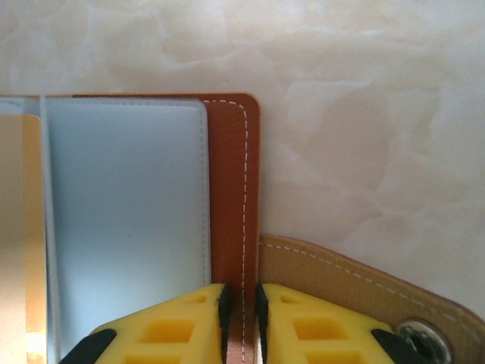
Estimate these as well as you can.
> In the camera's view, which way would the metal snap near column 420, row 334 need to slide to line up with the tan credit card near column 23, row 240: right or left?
left
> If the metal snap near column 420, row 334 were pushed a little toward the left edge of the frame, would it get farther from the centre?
no
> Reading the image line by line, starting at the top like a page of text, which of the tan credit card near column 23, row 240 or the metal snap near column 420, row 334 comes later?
the metal snap
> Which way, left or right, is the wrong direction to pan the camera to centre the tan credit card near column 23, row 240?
right
